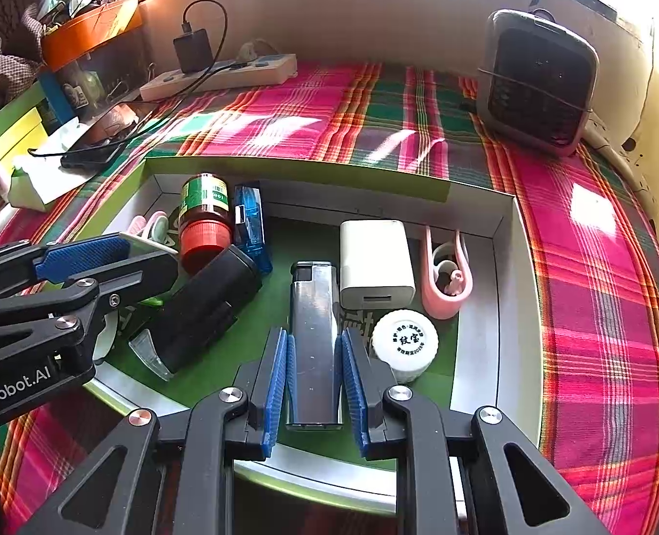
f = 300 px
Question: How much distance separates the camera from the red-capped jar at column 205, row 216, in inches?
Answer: It's 5.6 inches away.

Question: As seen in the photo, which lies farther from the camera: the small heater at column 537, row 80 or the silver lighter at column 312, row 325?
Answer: The small heater, I'd say.

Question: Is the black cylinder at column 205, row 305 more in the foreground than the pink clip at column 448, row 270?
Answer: Yes

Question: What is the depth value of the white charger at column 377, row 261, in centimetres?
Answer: That's 13.0 centimetres.

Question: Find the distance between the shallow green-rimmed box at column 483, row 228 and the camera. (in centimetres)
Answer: Roughly 15.4 centimetres from the viewpoint.

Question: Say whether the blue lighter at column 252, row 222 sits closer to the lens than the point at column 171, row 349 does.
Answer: No

